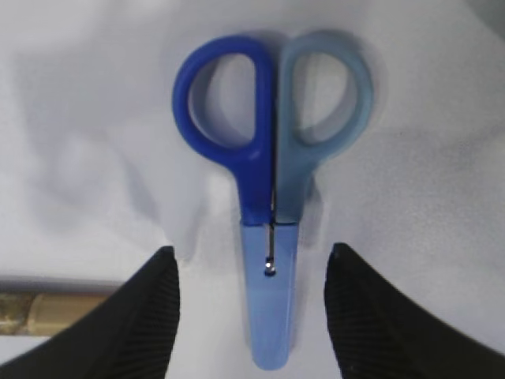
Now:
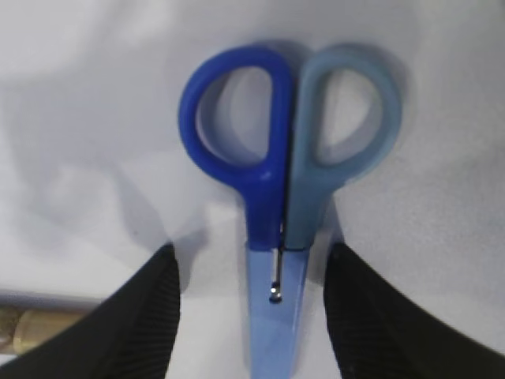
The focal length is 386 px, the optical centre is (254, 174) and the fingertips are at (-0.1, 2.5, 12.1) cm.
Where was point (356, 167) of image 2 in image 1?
[336, 144]
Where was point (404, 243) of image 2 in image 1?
[386, 216]
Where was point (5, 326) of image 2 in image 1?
[19, 309]
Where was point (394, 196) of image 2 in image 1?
[372, 170]
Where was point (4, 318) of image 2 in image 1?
[17, 302]
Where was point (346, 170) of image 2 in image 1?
[327, 147]
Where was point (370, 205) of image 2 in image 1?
[351, 180]
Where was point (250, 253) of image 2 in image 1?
[244, 230]
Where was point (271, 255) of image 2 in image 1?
[263, 230]
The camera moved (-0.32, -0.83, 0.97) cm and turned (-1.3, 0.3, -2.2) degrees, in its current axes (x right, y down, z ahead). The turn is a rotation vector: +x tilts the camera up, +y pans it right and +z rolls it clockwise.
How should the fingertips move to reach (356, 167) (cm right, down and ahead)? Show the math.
In image 1: (336, 144)
Lens distortion: small
Without the rotation = (336, 144) rotated by (1.3, -0.3, 2.2) degrees = (335, 138)
Disparity in y = 138 − 167 = -29 px
Pixels from centre = 138 − 174 = -36 px
Depth = (focal length × move down − pixels from centre × move ahead) ÷ disparity = (386 × (-0.83) − (-36) × 0.97) ÷ (-29) = (-320.38 − (-34.92)) ÷ (-29) = -285.46 ÷ (-29) = 9.8 cm
Right of the camera = (x − centre x) × depth ÷ focal length = (356 − 254) × 9.8 ÷ 386 = 2.6 cm
Down from the camera = (y − centre y) × depth ÷ focal length = (167 − 174) × 9.8 ÷ 386 = -0.2 cm
From the fingertips = (right, down, depth) − fingertips = (2.6, -0.2, 9.8) − (-0.1, 2.5, 12.1) = (2.7, -2.7, -2.3) cm
Between the fingers? no
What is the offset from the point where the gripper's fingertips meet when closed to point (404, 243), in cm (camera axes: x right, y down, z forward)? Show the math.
In image 1: (386, 216)
Lens distortion: small
Without the rotation = (386, 216) rotated by (1.3, -0.3, 2.2) degrees = (382, 212)
Disparity in y = 212 − 243 = -31 px
Pixels from centre = 212 − 174 = 38 px
Depth = (focal length × move down − pixels from centre × move ahead) ÷ disparity = (386 × (-0.83) − 38 × 0.97) ÷ (-31) = (-320.38 − 36.86) ÷ (-31) = -357.24 ÷ (-31) = 11.5 cm
Right of the camera = (x − centre x) × depth ÷ focal length = (404 − 254) × 11.5 ÷ 386 = 4.5 cm
Down from the camera = (y − centre y) × depth ÷ focal length = (243 − 174) × 11.5 ÷ 386 = 2.1 cm
From the fingertips = (right, down, depth) − fingertips = (4.5, 2.1, 11.5) − (-0.1, 2.5, 12.1) = (4.6, -0.4, -0.6) cm
Between the fingers? maybe
